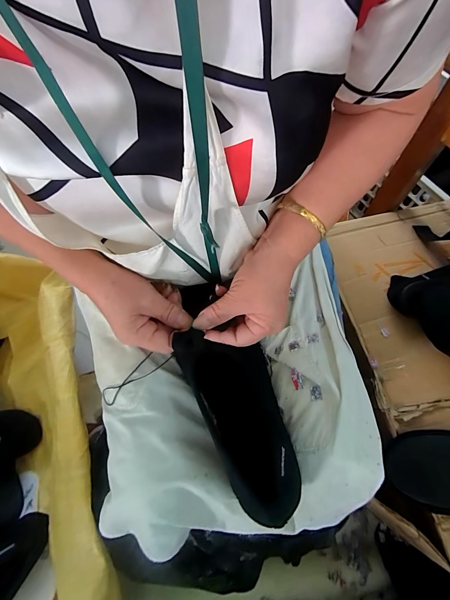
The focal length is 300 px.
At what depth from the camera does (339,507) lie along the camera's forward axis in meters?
0.325

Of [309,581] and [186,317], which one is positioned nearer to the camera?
[186,317]

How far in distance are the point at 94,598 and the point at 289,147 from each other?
24.51 inches

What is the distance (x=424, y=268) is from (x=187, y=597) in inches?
31.47

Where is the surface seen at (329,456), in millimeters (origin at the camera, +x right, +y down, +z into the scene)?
(107, 159, 319)

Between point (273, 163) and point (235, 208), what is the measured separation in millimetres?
51

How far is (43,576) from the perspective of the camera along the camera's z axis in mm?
557

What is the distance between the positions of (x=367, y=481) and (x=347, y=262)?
367 millimetres

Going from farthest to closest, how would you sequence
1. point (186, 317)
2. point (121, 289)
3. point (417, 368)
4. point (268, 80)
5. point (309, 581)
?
point (309, 581) → point (417, 368) → point (186, 317) → point (121, 289) → point (268, 80)

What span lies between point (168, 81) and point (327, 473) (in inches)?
14.45

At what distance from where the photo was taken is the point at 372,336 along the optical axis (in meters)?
0.532

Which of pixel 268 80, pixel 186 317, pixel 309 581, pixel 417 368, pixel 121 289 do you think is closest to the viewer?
pixel 268 80

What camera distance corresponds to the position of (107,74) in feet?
0.537

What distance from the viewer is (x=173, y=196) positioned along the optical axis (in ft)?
0.740

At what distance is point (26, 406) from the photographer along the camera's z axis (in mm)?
698

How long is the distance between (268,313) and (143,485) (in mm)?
214

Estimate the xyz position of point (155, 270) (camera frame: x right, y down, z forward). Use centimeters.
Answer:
(-7.3, -3.3, 31.8)

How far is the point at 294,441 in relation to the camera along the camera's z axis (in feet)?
1.101

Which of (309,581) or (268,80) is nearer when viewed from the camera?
(268,80)

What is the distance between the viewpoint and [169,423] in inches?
13.59

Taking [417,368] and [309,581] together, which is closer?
[417,368]

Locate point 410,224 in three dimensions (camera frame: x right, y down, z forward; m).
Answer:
(0.375, -0.155, 0.584)

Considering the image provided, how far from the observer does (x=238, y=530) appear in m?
0.372
